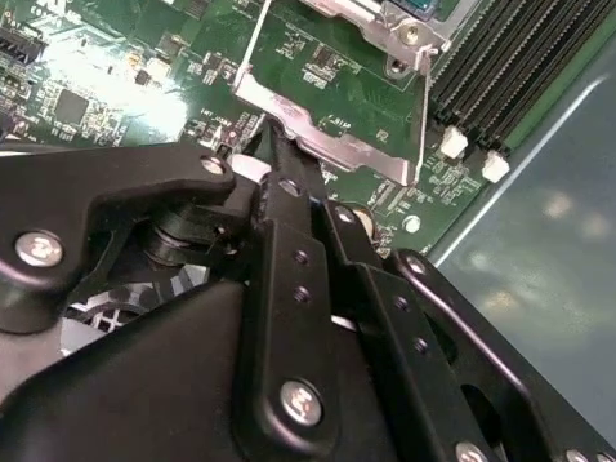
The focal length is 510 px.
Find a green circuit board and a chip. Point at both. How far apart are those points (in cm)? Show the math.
Green circuit board: pixel (133, 71), depth ≈ 18.9 cm
Chip: pixel (70, 110), depth ≈ 19.5 cm
Difference across the image ≈ 2.9 cm
Depth difference = 19.5 - 18.9 = 0.6 cm
Total distance = √(difference across the image² + depth difference²) = √(2.9² + 0.6²) = 3.0 cm
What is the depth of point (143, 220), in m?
0.107
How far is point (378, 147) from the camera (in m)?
0.205
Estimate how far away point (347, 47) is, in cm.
18.7
